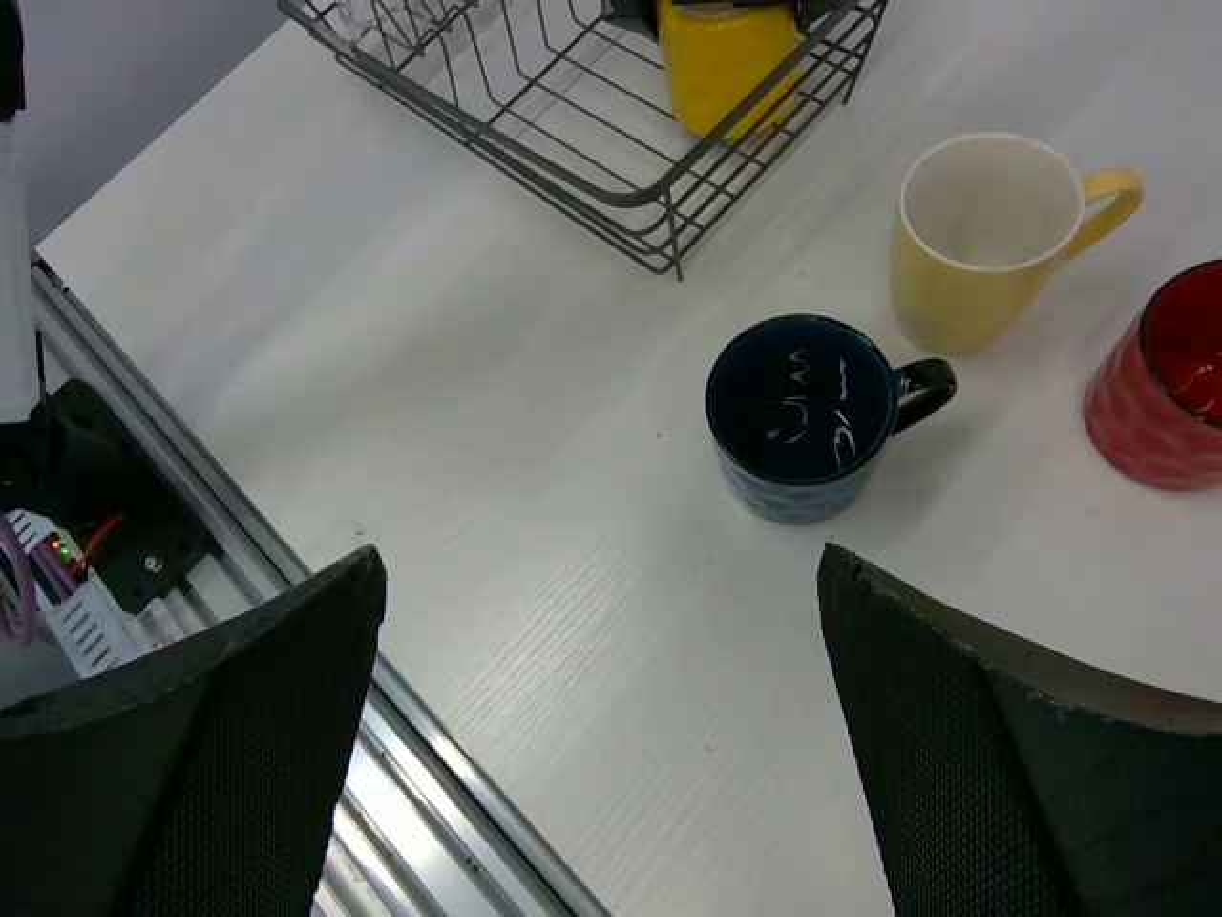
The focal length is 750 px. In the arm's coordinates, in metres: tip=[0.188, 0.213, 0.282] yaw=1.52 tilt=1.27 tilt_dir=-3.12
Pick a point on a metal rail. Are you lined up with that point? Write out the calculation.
Metal rail: pixel (230, 554)
Spot straight below the gripper: (710, 693)
Gap right in the picture ≈ -0.308 m
Gap up in the picture ≈ 0.093 m
Picture right, in the arm's axes = (cos(yaw), sin(yaw)) = (cos(1.52), sin(1.52)) = (0.051, 0.999)
Picture up, in the arm's axes = (-sin(yaw), cos(yaw)) = (-0.999, 0.051)
Move = gap right · picture right + gap up · picture up = -0.308 · (0.051, 0.999) + 0.093 · (-0.999, 0.051) = (-0.109, -0.303) m
Goal = tip + move = (0.188, 0.213) + (-0.109, -0.303) = (0.079, -0.090) m
Length of the move = √((-0.109)² + (-0.303)²) = 0.322 m
Lined up (within 0.02 m)? 0.322 ≥ 0.02, so no
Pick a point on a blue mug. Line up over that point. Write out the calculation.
Blue mug: pixel (802, 417)
Spot straight below the gripper: (710, 693)
Gap right in the picture ≈ 0.063 m
Gap up in the picture ≈ 0.148 m
Picture right, in the arm's axes = (cos(yaw), sin(yaw)) = (cos(1.52), sin(1.52)) = (0.051, 0.999)
Picture up, in the arm's axes = (-sin(yaw), cos(yaw)) = (-0.999, 0.051)
Move = gap right · picture right + gap up · picture up = 0.063 · (0.051, 0.999) + 0.148 · (-0.999, 0.051) = (-0.145, 0.070) m
Goal = tip + move = (0.188, 0.213) + (-0.145, 0.070) = (0.043, 0.283) m
Length of the move = √((-0.145)² + 0.070²) = 0.161 m
Lined up already (within 0.02 m)? 0.161 ≥ 0.02, so no
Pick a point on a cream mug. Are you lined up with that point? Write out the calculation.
Cream mug: pixel (984, 230)
Spot straight below the gripper: (710, 693)
Gap right in the picture ≈ 0.163 m
Gap up in the picture ≈ 0.225 m
Picture right, in the arm's axes = (cos(yaw), sin(yaw)) = (cos(1.52), sin(1.52)) = (0.051, 0.999)
Picture up, in the arm's axes = (-sin(yaw), cos(yaw)) = (-0.999, 0.051)
Move = gap right · picture right + gap up · picture up = 0.163 · (0.051, 0.999) + 0.225 · (-0.999, 0.051) = (-0.216, 0.174) m
Goal = tip + move = (0.188, 0.213) + (-0.216, 0.174) = (-0.028, 0.387) m
Length of the move = √((-0.216)² + 0.174²) = 0.277 m
Lined up (within 0.02 m)? 0.277 ≥ 0.02, so no
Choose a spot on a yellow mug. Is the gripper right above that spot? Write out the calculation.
Yellow mug: pixel (722, 58)
Spot straight below the gripper: (710, 693)
Gap right in the picture ≈ 0.036 m
Gap up in the picture ≈ 0.343 m
Picture right, in the arm's axes = (cos(yaw), sin(yaw)) = (cos(1.52), sin(1.52)) = (0.051, 0.999)
Picture up, in the arm's axes = (-sin(yaw), cos(yaw)) = (-0.999, 0.051)
Move = gap right · picture right + gap up · picture up = 0.036 · (0.051, 0.999) + 0.343 · (-0.999, 0.051) = (-0.341, 0.053) m
Goal = tip + move = (0.188, 0.213) + (-0.341, 0.053) = (-0.153, 0.266) m
Length of the move = √((-0.341)² + 0.053²) = 0.345 m
Lined up (within 0.02 m)? 0.345 ≥ 0.02, so no
